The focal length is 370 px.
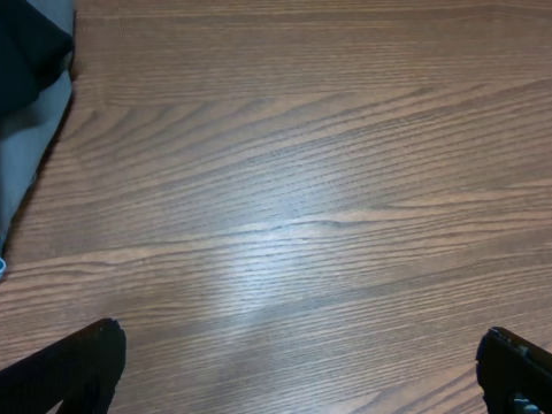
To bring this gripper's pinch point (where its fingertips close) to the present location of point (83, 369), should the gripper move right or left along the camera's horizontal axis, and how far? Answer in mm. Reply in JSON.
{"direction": "left", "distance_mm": 47}

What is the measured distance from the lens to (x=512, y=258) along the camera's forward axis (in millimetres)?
367

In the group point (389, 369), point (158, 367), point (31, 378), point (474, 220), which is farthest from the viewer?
point (474, 220)

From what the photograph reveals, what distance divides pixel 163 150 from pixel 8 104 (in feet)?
0.370

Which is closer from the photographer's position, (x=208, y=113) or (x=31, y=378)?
(x=31, y=378)

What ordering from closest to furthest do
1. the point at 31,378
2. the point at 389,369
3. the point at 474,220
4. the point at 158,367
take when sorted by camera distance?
1. the point at 31,378
2. the point at 158,367
3. the point at 389,369
4. the point at 474,220

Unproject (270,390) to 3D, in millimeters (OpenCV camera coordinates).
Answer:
(-4, 152, 309)

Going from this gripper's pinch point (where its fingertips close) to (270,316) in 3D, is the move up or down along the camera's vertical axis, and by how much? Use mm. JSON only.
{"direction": "down", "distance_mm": 60}

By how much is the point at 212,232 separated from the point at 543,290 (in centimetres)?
34.0

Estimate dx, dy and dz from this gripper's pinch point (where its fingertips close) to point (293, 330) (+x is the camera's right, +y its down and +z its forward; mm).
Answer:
(9, 72, 226)

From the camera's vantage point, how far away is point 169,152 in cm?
33.5

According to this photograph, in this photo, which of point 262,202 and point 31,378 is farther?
point 262,202

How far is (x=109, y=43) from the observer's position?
347 mm

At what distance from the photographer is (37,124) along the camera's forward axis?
11.55 inches

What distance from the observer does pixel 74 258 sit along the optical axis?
30.7 centimetres

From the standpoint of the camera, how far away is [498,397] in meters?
0.082

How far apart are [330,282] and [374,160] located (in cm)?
12.7

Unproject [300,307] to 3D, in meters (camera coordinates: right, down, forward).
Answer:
(0.022, 0.088, 0.325)

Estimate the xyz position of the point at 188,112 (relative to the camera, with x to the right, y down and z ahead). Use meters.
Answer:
(-0.079, -0.086, 0.345)

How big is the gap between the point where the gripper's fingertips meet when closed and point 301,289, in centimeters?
23.7

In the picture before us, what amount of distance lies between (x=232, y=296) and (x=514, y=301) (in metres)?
0.280

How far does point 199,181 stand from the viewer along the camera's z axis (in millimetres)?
334

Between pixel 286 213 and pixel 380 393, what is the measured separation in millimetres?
179

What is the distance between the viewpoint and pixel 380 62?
1.275ft

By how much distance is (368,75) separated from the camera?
383mm

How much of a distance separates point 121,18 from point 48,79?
101 millimetres
